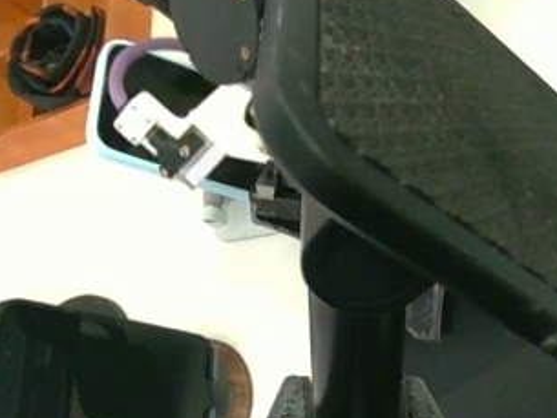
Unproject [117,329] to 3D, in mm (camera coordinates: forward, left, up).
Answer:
(475, 93, -72)

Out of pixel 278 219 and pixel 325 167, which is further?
pixel 278 219

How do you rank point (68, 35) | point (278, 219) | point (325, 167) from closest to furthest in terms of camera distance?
point (325, 167)
point (278, 219)
point (68, 35)

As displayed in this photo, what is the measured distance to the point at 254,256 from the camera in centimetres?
58.2

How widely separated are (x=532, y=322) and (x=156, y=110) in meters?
0.386

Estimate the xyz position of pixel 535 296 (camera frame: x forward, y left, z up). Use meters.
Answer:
(0.063, -0.021, -0.007)

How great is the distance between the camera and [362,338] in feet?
0.302

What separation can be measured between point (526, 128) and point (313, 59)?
0.124ft

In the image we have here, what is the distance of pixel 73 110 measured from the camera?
0.690m

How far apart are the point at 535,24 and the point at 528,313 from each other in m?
0.481

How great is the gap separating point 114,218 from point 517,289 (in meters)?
0.647

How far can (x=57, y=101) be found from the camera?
0.696 meters

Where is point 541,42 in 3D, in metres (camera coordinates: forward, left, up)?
(0.497, -0.168, 0.105)

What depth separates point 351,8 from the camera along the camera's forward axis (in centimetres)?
7.9

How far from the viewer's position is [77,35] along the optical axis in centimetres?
68.8

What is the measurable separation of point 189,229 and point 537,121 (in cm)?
54.3

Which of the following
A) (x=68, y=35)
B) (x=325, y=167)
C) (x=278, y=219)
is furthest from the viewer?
(x=68, y=35)

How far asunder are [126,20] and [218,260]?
0.797ft

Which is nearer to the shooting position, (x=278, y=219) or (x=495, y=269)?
(x=495, y=269)

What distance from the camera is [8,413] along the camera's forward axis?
0.415 metres

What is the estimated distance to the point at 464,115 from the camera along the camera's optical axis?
80 millimetres

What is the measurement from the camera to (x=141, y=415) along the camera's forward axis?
470 mm
